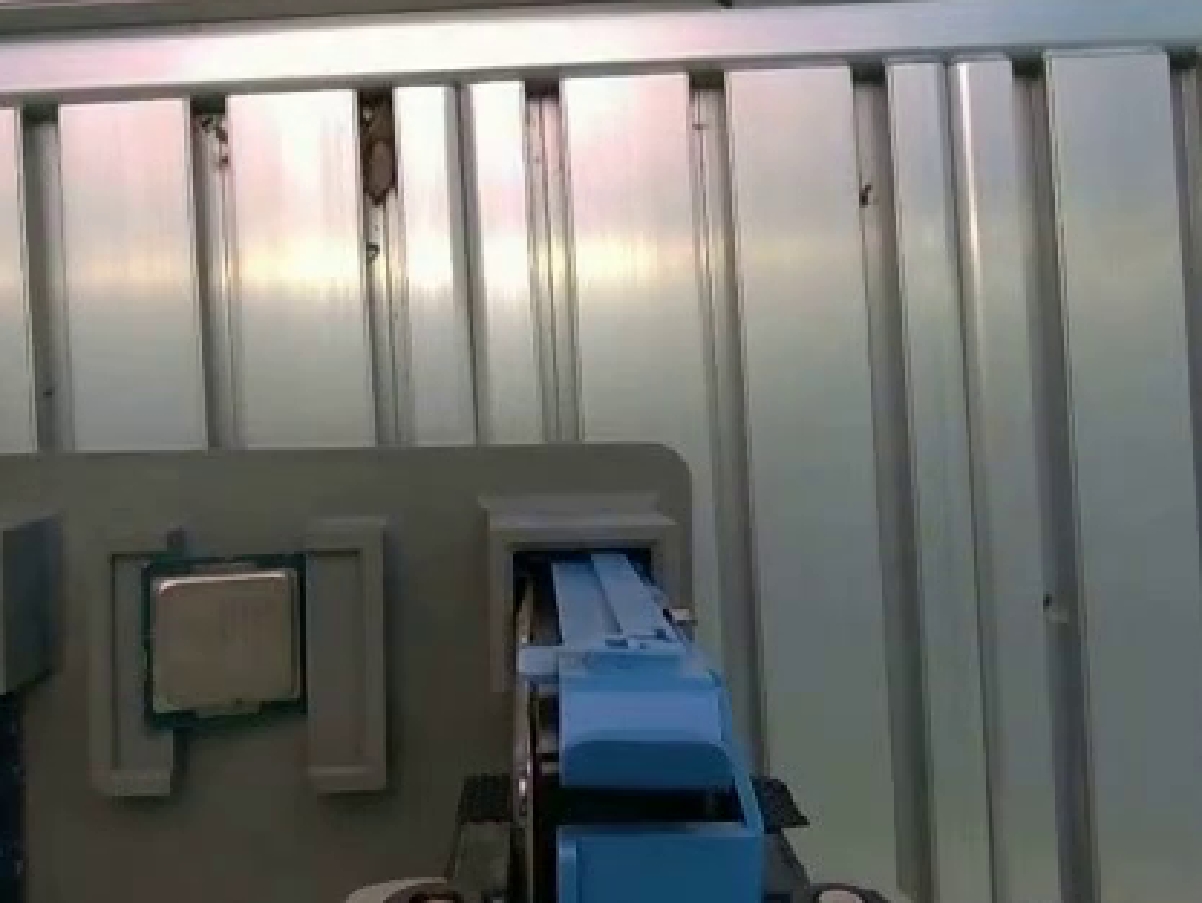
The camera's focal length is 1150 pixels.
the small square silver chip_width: 3.2 centimeters
